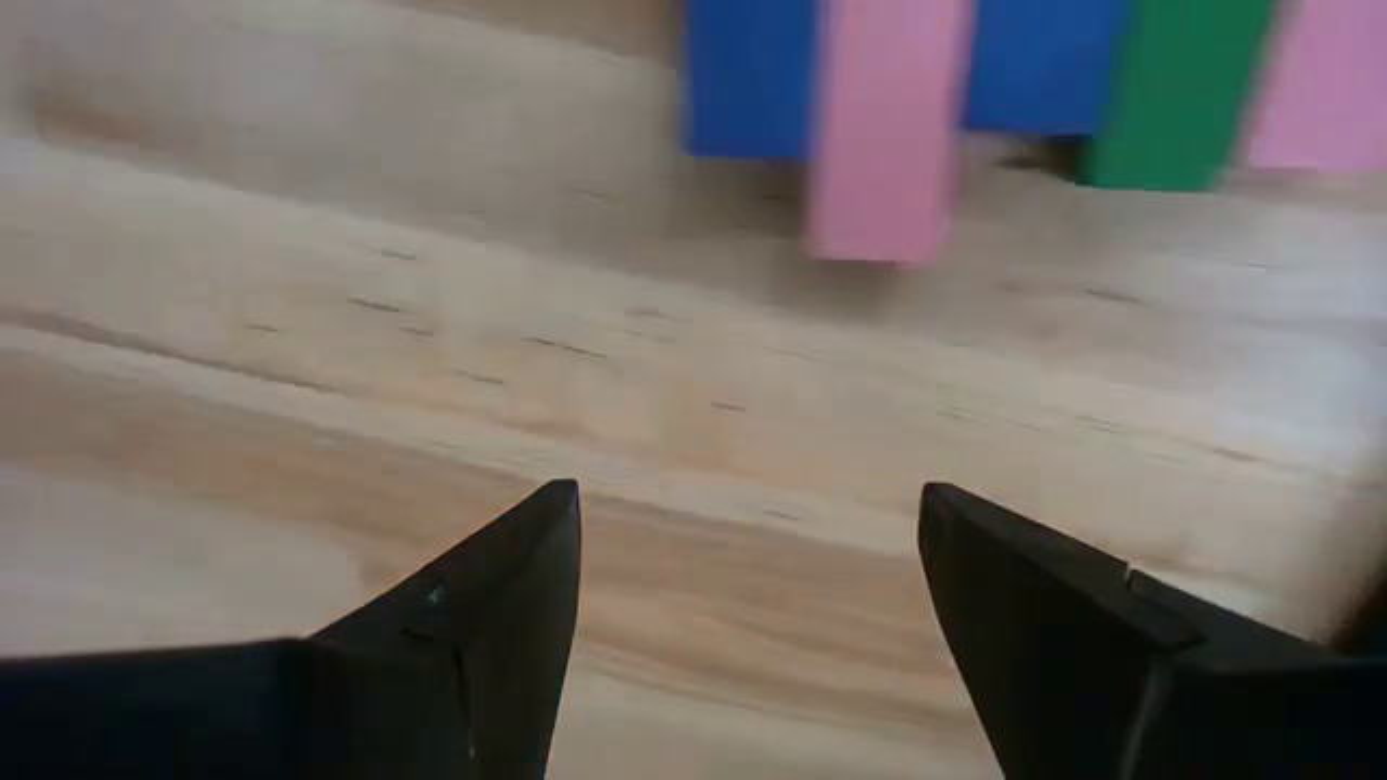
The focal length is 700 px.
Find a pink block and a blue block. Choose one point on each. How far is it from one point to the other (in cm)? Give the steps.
Pink block: at (893, 57), depth ≈ 12.6 cm
Blue block: at (748, 44), depth ≈ 12.6 cm
Gap in the image plane ≈ 2.6 cm
Depth gap = 12.6 - 12.6 = 0.0 cm
Straight-line distance = sqrt(gap in the image plane^2 + depth gap^2) = sqrt(2.6^2 + 0.0^2) = 2.6 cm
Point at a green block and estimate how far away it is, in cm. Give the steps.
Pixel: (1193, 46)
Edges: (1116, 72), (1241, 110)
Span in the image = sqrt((1241 - 1116)^2 + (110 - 72)^2) = 131 px
True span ≈ 2.4 cm
Distance = focal length * true span / span in the image = 700 * 2.4 / 131 = 12.8 cm
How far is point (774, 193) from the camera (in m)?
0.149
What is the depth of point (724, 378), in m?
0.167
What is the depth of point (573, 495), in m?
0.099
